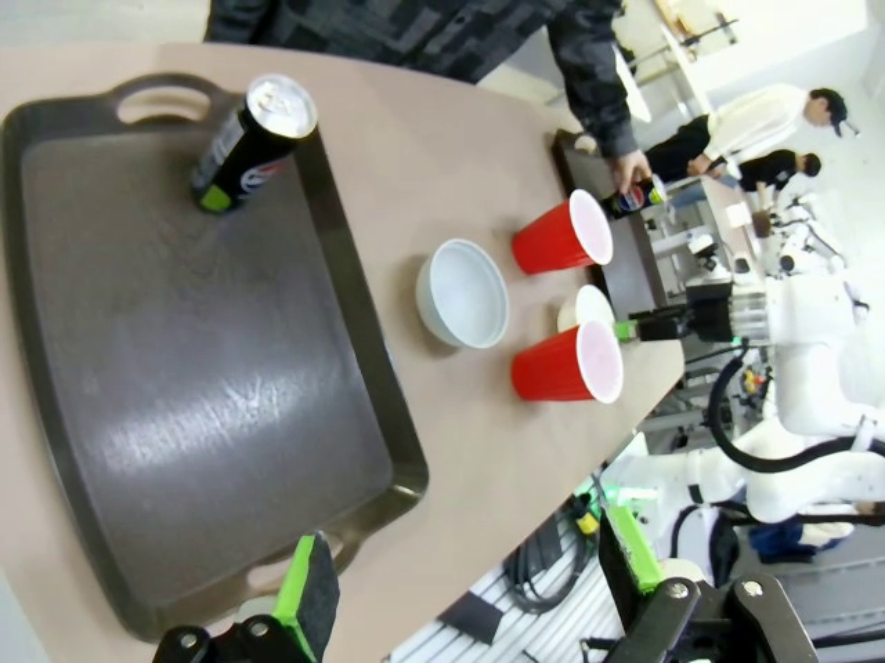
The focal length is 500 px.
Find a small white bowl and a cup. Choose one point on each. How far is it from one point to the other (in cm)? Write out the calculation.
Small white bowl: at (462, 290), depth ~ 55.7 cm
Cup: at (570, 235), depth ~ 56.6 cm
Offset in the image plane ~ 14.6 cm
Depth offset = 56.6 - 55.7 = 0.9 cm
Distance = sqrt(offset in the image plane**2 + depth offset**2) = sqrt(14.6**2 + 0.9**2) = 14.6 cm
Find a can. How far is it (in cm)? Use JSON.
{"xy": [274, 116], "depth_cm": 29.8}
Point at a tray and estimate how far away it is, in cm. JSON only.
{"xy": [223, 408], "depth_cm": 36.3}
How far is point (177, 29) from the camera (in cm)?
124.2
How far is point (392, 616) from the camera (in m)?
0.423
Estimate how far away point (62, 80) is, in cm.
28.6
